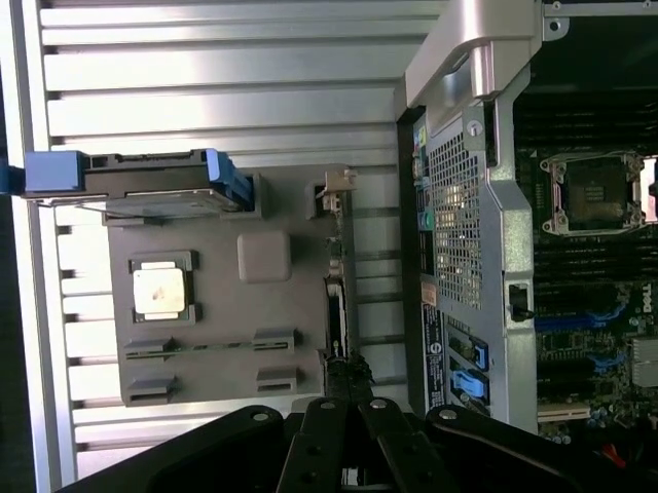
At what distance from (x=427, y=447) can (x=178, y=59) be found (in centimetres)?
38.5

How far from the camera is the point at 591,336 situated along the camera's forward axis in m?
0.37

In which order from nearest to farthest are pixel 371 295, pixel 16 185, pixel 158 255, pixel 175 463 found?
1. pixel 175 463
2. pixel 16 185
3. pixel 158 255
4. pixel 371 295

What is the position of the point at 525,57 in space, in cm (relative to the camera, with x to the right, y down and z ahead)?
(10.4, -10.2, 21.0)

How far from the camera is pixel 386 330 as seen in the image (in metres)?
0.38

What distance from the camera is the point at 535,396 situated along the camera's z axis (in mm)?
213

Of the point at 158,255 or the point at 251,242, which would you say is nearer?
the point at 251,242

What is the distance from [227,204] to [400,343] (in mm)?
205

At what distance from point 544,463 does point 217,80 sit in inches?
14.73

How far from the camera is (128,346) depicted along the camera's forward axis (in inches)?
13.51

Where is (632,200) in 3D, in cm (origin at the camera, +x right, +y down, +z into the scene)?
(27.7, -4.6, 36.4)

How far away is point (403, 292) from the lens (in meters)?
0.36

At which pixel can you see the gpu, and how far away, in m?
(338, 303), 0.294 m

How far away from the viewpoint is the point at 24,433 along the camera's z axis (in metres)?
0.37

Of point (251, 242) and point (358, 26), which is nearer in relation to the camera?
point (251, 242)

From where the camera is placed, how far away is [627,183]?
14.41 inches

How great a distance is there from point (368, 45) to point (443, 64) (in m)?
0.16

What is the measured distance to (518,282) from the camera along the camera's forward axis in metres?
0.21
